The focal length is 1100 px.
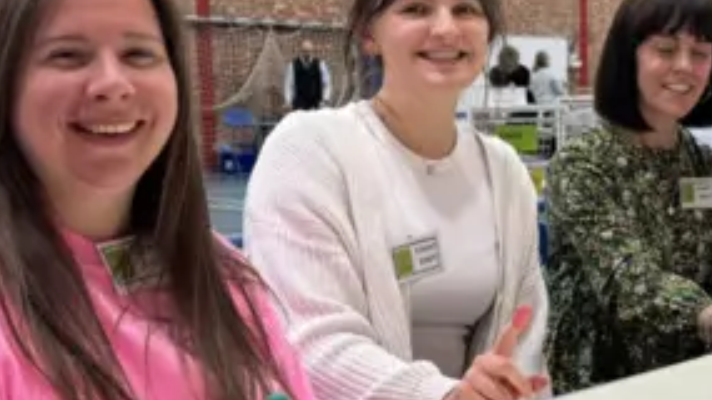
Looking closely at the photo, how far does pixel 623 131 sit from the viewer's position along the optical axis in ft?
7.35

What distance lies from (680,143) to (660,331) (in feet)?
1.54

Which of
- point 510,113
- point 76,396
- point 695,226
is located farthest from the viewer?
point 510,113

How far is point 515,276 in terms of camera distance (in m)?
1.86

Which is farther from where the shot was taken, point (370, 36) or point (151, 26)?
point (370, 36)

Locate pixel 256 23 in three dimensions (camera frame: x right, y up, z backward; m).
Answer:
(-0.91, 1.63, -10.28)

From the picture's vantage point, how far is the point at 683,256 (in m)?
2.24

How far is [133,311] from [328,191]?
539mm

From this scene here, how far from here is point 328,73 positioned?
10328 mm

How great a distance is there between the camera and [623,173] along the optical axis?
2177 mm

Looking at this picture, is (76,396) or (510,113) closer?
(76,396)

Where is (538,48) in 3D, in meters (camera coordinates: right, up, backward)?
(1.97, 1.63, -11.69)

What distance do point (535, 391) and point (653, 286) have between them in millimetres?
734

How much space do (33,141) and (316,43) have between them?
962cm

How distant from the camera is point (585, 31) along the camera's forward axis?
12274 mm

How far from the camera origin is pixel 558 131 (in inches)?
305

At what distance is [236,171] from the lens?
1025 centimetres

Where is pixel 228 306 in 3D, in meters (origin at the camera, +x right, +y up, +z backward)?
(-0.15, -0.12, -1.31)

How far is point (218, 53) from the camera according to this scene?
10.1m

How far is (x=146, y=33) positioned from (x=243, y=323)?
35 cm

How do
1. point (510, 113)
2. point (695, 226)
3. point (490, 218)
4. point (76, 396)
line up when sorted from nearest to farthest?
point (76, 396) → point (490, 218) → point (695, 226) → point (510, 113)

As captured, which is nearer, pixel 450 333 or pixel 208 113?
pixel 450 333

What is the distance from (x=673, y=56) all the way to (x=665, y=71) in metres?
0.03
